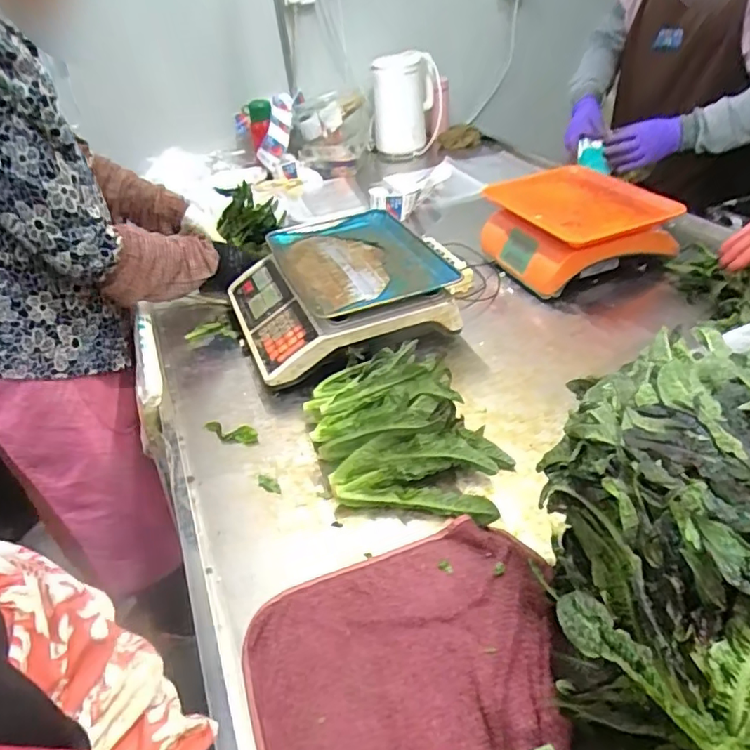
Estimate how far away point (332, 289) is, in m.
0.89
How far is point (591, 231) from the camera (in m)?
0.96
